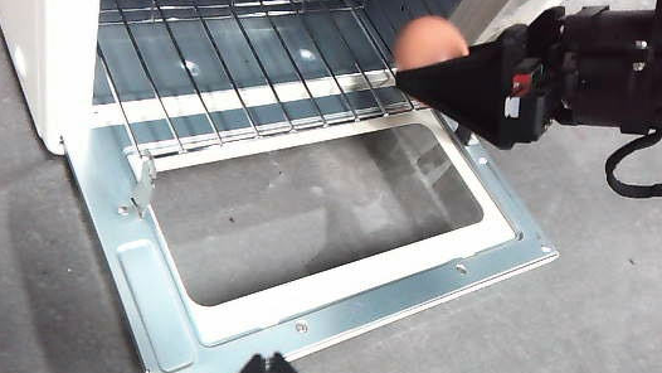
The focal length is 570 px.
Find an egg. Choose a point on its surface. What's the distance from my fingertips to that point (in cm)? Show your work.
Where the fingertips would meet: pixel (273, 368), depth ≈ 12.3 cm
Egg: pixel (428, 40), depth ≈ 38.6 cm
Forward = object depth − fingertip depth = 38.6 − 12.3 = 26.3 cm
Right of the fingertips ≈ 10.7 cm
Down from the fingertips ≈ -15.8 cm
Distance = √(forward² + right² + down²) = √(26.3² + 10.7² + (-15.8)²) = 32.5 cm
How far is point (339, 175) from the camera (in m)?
0.433
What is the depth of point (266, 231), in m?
0.386
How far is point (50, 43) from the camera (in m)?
0.260
